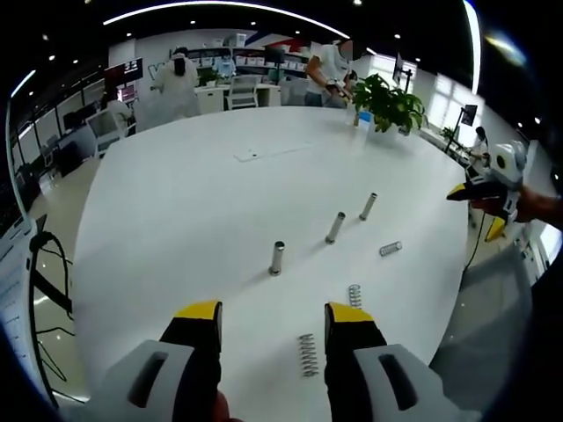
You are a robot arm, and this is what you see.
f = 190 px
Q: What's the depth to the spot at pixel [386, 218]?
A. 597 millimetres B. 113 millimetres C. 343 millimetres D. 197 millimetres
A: C
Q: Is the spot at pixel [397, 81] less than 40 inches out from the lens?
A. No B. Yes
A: A
